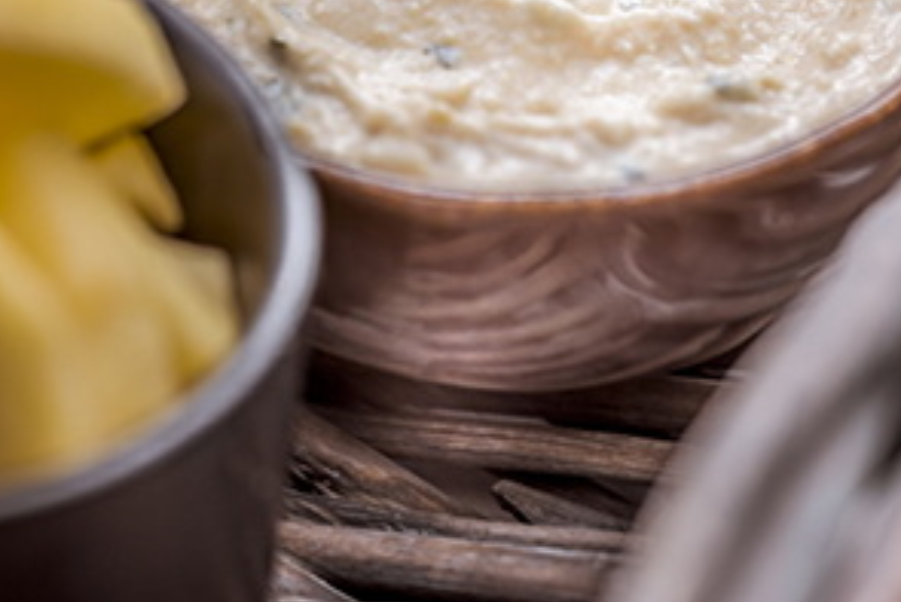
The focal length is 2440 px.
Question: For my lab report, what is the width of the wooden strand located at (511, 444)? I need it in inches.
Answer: 0.2 in

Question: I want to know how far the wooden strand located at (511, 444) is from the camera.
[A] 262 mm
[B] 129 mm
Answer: A

